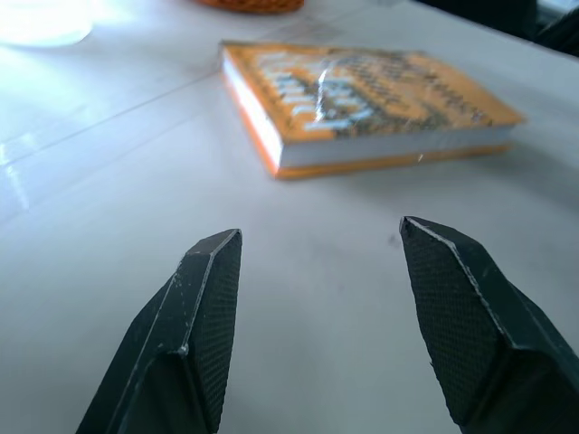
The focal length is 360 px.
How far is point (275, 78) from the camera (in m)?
0.277
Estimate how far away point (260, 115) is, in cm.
24.8
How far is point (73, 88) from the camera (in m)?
0.278
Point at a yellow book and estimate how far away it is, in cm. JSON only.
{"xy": [362, 100], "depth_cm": 27.3}
